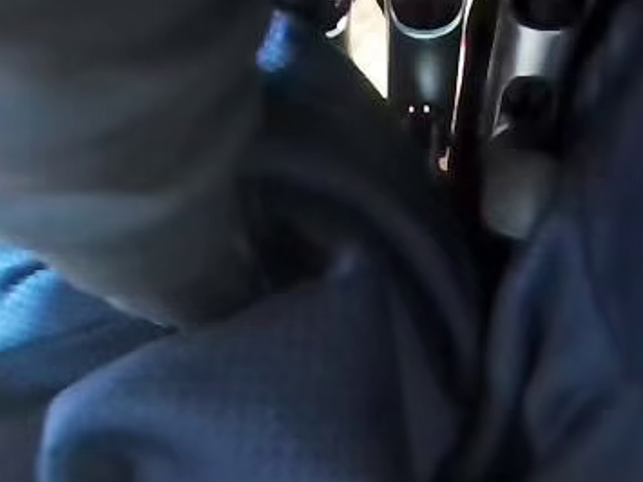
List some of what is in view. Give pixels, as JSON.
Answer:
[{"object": "cloth", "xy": [334, 428]}]

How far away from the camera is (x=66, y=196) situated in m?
0.075

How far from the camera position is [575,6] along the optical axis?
98 millimetres

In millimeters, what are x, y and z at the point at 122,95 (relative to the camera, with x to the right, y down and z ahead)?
(-22, -16, 67)

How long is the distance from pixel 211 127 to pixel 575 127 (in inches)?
2.57

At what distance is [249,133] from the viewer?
0.266 feet

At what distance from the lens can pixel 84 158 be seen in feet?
0.233

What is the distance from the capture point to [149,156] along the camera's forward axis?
0.244 feet

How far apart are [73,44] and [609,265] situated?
0.278ft

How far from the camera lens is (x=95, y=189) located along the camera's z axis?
0.245ft

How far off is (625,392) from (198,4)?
85 mm

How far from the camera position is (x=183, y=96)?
71 millimetres

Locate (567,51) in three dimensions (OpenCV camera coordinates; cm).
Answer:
(4.3, -3.3, 10.2)

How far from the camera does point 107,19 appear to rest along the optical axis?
0.198 feet
